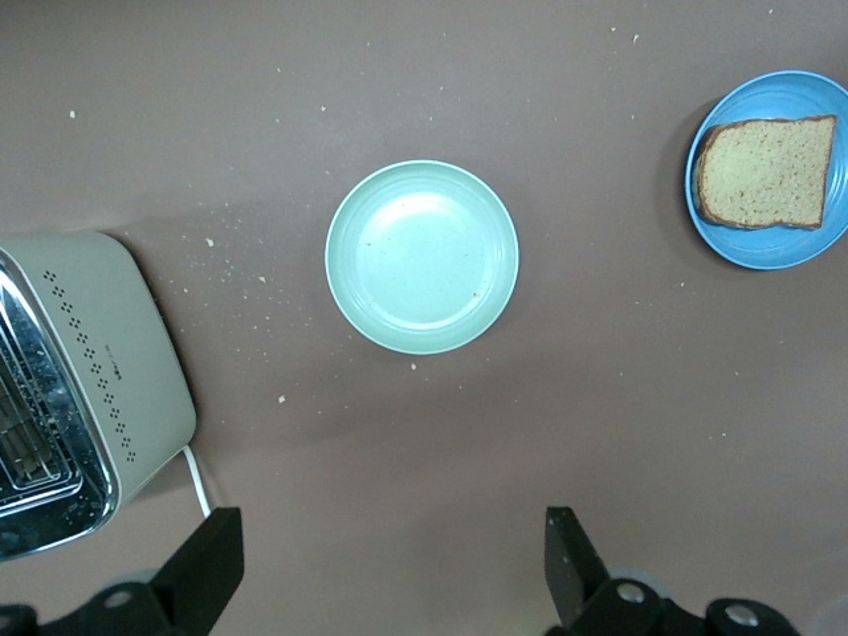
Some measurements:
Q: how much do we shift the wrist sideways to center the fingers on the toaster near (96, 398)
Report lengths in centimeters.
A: Left by 25.1 centimeters.
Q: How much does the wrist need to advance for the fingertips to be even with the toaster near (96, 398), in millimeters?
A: 234 millimeters.
